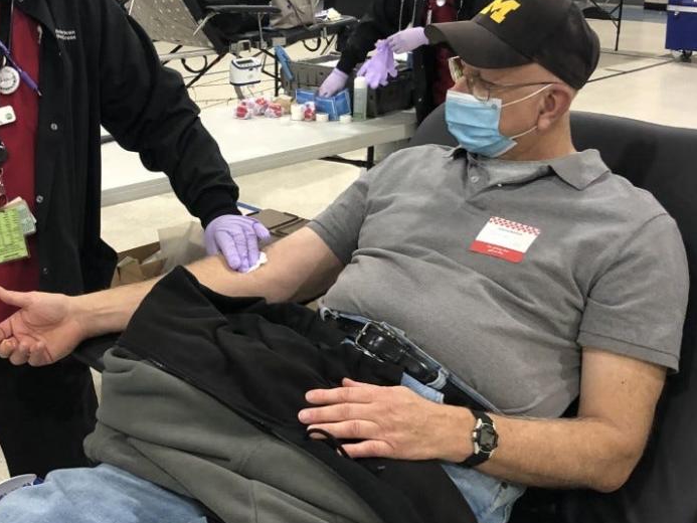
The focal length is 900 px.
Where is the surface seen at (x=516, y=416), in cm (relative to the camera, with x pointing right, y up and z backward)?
(24, -23, -135)

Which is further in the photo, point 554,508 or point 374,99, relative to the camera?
point 374,99

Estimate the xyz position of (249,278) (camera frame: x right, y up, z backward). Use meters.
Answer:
(-0.18, -0.03, -1.63)

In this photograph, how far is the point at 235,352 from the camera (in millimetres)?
1206

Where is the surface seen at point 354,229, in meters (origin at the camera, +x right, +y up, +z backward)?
(0.01, 0.06, -1.69)

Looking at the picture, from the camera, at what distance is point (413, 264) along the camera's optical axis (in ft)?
4.90

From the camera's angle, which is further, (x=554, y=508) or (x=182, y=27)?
(x=182, y=27)

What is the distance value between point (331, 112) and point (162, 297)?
1.96 metres

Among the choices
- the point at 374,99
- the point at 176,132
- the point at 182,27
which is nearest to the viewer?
the point at 176,132

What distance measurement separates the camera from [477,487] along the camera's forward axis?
1.29 meters

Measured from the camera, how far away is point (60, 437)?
1.63m

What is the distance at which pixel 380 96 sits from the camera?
10.6 ft

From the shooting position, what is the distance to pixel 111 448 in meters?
1.22

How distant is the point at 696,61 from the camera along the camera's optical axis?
7908mm

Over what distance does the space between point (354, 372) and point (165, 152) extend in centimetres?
64

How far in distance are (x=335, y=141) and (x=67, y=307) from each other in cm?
159

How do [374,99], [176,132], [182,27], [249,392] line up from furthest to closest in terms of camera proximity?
[182,27] > [374,99] > [176,132] > [249,392]

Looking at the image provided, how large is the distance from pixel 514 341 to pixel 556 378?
8 cm

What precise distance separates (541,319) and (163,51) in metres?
7.09

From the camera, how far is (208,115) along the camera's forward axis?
3.21 m

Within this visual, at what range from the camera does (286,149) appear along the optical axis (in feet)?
9.17

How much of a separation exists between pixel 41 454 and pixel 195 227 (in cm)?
122
